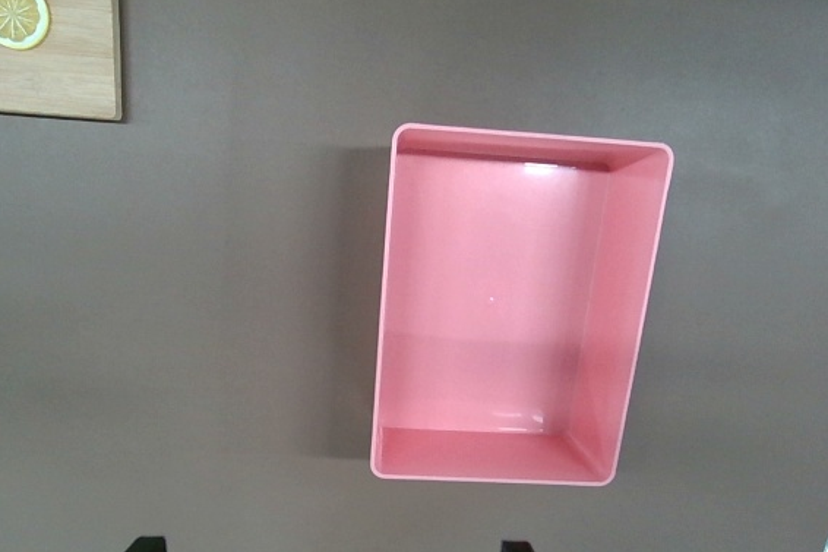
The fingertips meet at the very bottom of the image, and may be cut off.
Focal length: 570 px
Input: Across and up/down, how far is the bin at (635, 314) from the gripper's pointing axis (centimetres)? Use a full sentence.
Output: The in-plane displacement from the gripper axis to the bin at (635, 314) amounts to 25.4cm right and 4.6cm up.
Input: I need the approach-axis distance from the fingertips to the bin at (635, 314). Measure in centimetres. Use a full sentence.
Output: Projected onto the approach axis, the distance from the fingertips to the bin at (635, 314) comes to 36.3cm.
